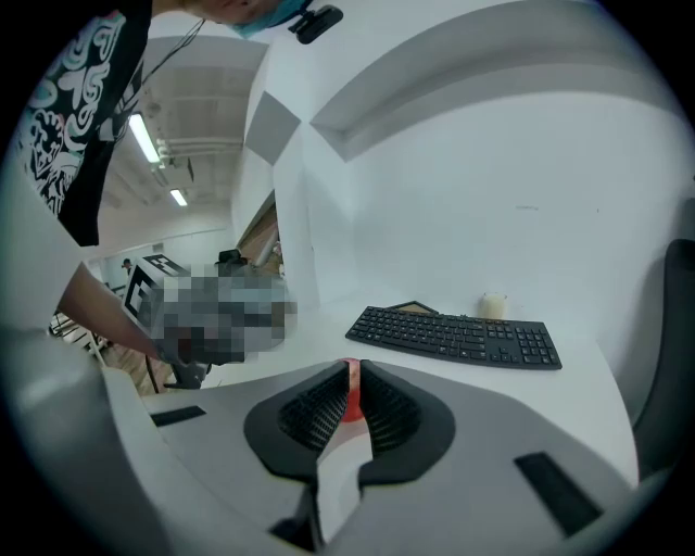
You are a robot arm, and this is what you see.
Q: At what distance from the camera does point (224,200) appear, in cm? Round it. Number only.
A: 432
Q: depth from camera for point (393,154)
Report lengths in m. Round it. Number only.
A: 0.46
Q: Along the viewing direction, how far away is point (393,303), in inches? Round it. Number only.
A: 22
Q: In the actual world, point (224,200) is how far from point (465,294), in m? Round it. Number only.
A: 6.49
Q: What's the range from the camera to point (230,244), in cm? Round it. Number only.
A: 486
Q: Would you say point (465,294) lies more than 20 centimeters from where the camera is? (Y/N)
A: Y
